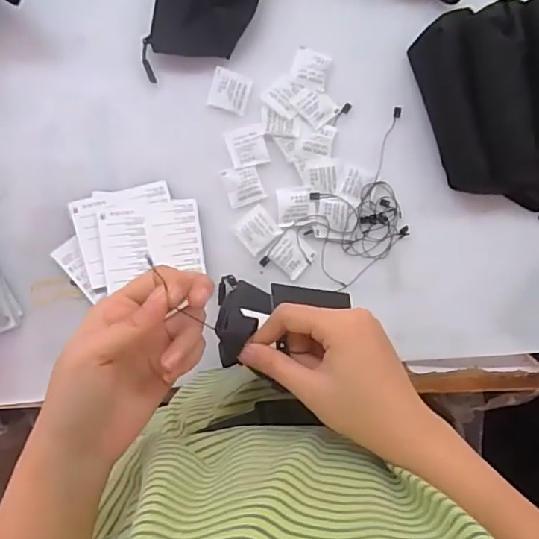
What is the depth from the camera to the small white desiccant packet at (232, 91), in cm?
56.2
